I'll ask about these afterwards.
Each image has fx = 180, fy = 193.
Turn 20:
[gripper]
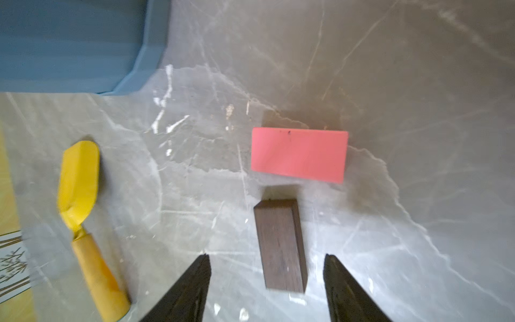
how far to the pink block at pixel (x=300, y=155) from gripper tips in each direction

Move 2.2 centimetres right, 4.1 centimetres up and 4.0 centimetres forward.

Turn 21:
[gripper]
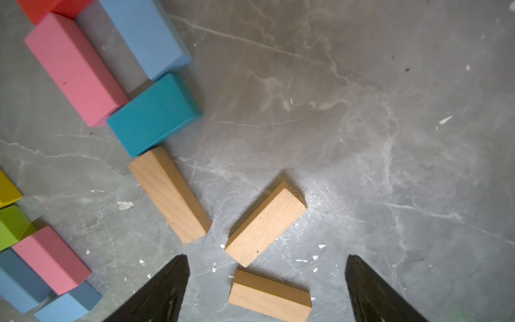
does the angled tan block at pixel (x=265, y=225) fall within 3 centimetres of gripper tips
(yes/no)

no

